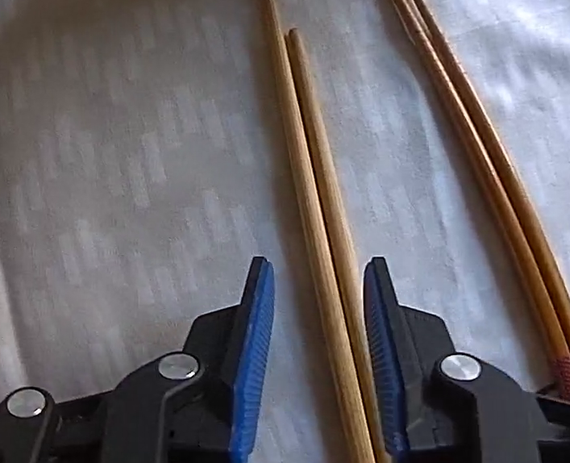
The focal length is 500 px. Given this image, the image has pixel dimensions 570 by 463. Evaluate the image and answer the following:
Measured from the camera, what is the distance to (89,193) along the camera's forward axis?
5.80 inches

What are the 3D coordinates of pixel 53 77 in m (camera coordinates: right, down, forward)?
(-0.079, -0.049, 0.148)

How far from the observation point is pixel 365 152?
0.152 metres

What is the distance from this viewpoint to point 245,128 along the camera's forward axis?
150 millimetres

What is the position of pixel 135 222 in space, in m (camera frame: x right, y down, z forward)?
(-0.046, -0.002, 0.148)

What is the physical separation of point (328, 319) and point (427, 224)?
4.3 cm

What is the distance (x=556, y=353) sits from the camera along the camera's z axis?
150 mm

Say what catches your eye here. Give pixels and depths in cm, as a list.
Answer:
- pale chopsticks [326,180]: 14.9 cm

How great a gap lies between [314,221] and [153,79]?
0.068m

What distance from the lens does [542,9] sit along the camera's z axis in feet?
0.515

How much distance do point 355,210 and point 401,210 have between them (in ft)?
0.049

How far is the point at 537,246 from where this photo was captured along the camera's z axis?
0.151m

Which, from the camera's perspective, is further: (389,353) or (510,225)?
(510,225)

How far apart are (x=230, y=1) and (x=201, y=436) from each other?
0.133 meters

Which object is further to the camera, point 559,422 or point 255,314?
point 255,314

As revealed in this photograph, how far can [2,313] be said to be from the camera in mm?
145

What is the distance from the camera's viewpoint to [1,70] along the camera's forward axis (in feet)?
0.482

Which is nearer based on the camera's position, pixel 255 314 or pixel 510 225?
pixel 255 314
